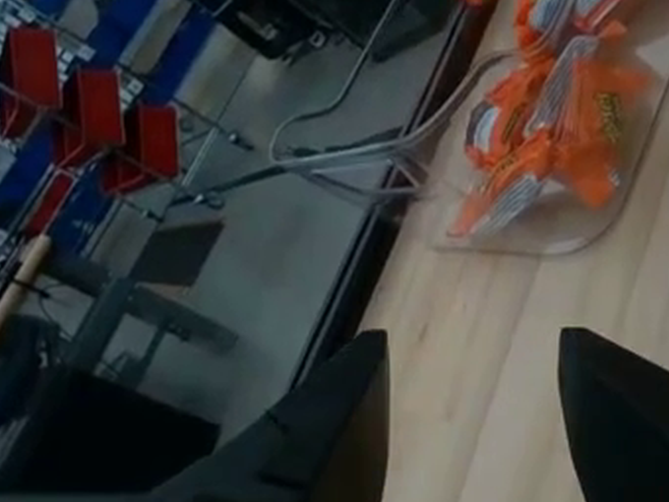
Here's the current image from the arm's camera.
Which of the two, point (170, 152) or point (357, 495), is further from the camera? point (170, 152)
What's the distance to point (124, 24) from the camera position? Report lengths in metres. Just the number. 4.3
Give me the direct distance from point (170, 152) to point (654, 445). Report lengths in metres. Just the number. 3.8
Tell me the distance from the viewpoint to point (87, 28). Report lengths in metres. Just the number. 4.2
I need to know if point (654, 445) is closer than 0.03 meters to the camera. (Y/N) N
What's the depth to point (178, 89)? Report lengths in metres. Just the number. 4.5
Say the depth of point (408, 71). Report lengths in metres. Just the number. 2.7
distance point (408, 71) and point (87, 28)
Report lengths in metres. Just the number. 2.5
